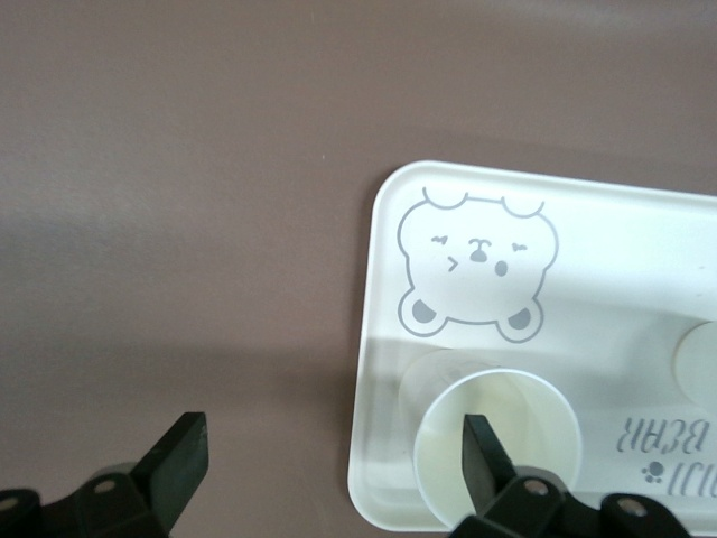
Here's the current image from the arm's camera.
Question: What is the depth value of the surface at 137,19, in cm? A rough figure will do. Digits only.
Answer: 24

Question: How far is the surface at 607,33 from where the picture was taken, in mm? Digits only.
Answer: 271

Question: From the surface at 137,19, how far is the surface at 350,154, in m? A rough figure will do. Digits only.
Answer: 0.14

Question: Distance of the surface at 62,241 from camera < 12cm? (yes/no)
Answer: no

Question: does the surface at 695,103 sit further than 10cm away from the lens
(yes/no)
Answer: yes

